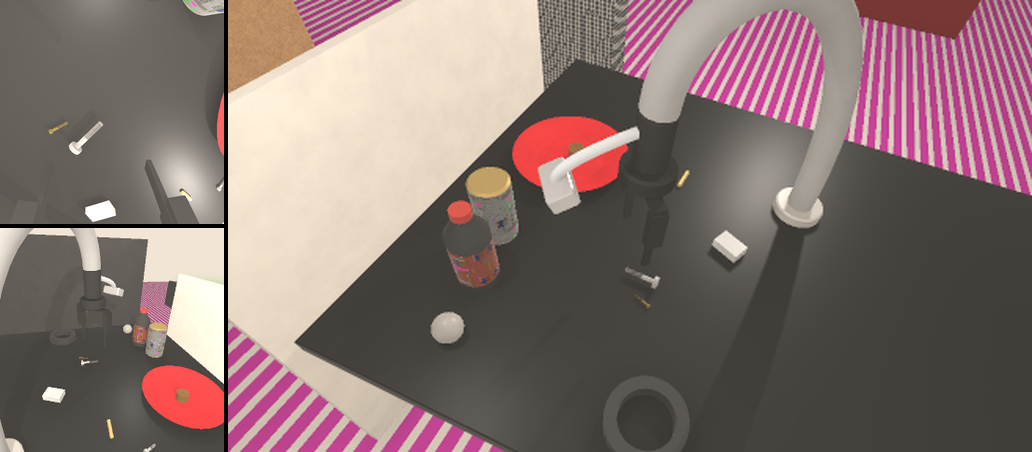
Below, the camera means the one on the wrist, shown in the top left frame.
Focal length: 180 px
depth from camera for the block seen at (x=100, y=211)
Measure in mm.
It's roughly 292 millimeters from the lens.

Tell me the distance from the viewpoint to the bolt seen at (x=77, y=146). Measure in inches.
The bolt seen at (x=77, y=146) sits about 9.5 inches away.

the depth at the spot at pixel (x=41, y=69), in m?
Approximately 0.209 meters.

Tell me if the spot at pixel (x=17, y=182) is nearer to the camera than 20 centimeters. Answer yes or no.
no

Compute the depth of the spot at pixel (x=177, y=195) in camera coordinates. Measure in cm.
32.6 centimeters from the camera.

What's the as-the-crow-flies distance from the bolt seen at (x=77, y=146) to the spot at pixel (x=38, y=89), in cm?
approx 9.4 centimeters

